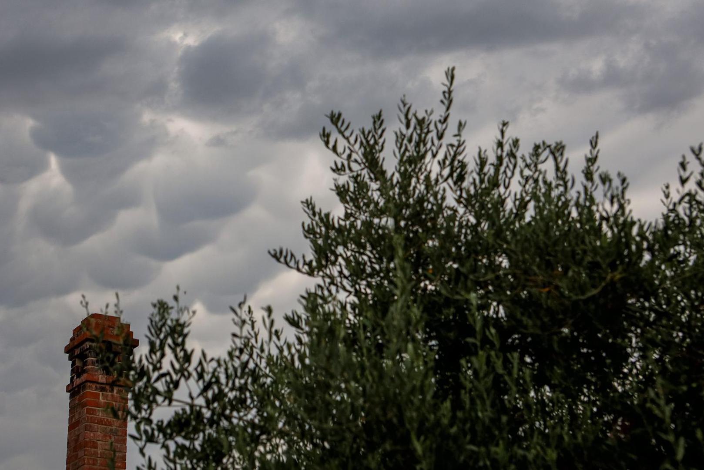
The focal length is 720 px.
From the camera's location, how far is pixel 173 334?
9016 millimetres

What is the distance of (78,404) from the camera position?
13.8 m

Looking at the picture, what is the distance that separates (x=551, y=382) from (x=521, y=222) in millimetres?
1949

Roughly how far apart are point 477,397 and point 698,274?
2.85 m

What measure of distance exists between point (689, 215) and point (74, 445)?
11.3 m

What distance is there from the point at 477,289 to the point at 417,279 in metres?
0.76

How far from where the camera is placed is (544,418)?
26.6 ft

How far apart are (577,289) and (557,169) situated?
226 centimetres

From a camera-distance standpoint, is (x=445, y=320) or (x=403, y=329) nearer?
(x=403, y=329)

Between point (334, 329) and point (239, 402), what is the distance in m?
1.86

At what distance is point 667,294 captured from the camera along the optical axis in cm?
816

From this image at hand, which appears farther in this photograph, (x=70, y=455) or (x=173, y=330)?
(x=70, y=455)

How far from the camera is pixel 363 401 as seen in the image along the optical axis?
694 cm

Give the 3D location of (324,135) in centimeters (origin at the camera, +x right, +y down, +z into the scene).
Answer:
(-40, -144, 1038)

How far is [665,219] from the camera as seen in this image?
9.04 meters

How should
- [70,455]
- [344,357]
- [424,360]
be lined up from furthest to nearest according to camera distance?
1. [70,455]
2. [424,360]
3. [344,357]

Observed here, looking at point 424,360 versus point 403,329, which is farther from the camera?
point 424,360

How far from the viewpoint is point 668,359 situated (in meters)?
8.15

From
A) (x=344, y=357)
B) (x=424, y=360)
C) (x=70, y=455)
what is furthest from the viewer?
(x=70, y=455)

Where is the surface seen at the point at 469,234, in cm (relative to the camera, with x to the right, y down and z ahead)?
(148, 0, 909)

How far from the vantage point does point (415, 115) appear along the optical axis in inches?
392

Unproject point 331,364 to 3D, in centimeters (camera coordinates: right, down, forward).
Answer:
(-20, 125, 695)

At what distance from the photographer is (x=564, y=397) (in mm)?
8352
